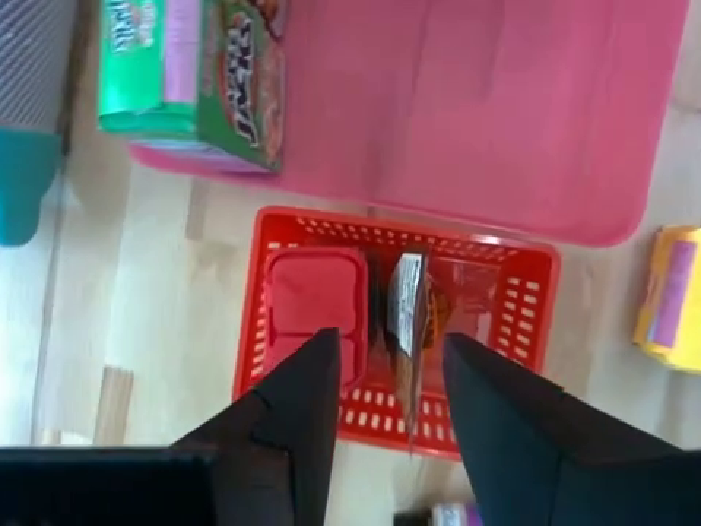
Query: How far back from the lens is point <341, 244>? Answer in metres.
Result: 0.259 metres
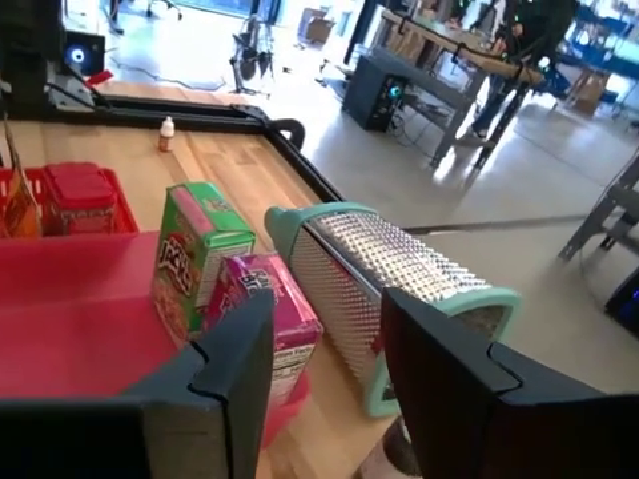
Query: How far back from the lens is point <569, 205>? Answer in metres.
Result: 3.617 metres
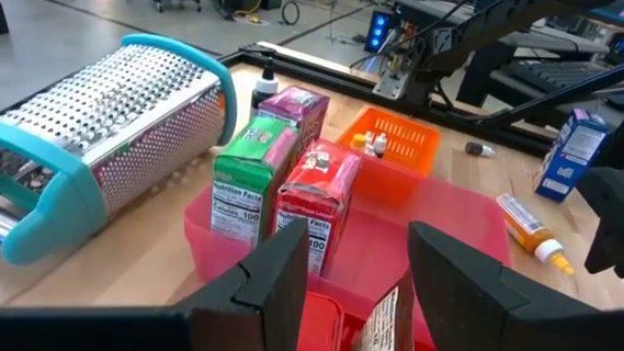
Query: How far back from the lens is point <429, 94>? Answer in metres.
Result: 0.674 metres
